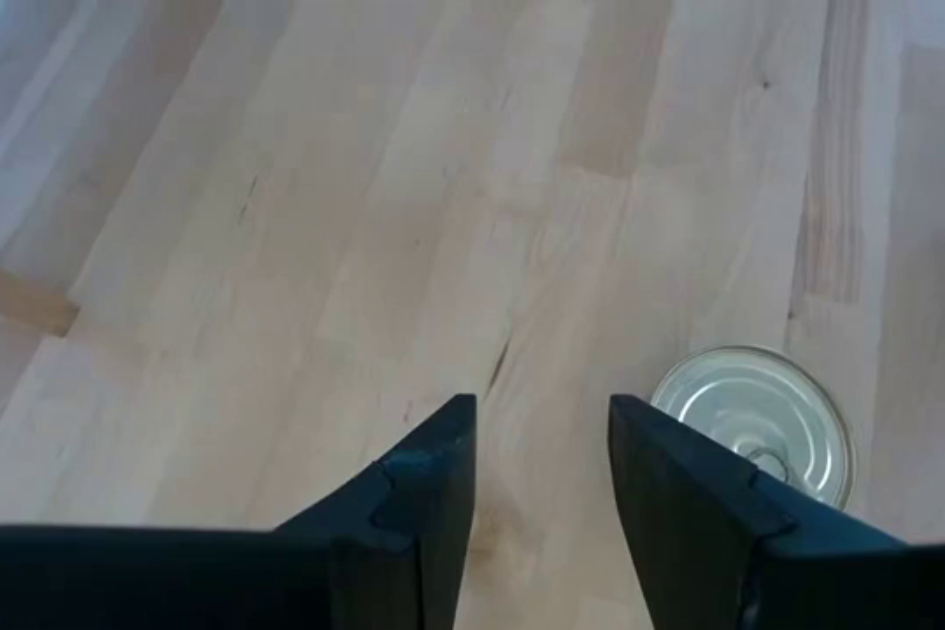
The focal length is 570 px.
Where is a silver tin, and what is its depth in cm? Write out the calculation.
Pixel: (737, 392)
Endpoints: (682, 359), (851, 459)
Apparent size = sqrt((851 - 682)^2 + (459 - 359)^2) = 196 px
Actual size: about 7.7 cm
Distance = focal length * actual size / apparent size = 570 * 7.7 / 196 = 22.4 cm
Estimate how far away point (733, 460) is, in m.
0.075
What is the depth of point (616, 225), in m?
0.309
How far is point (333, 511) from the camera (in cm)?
6.2
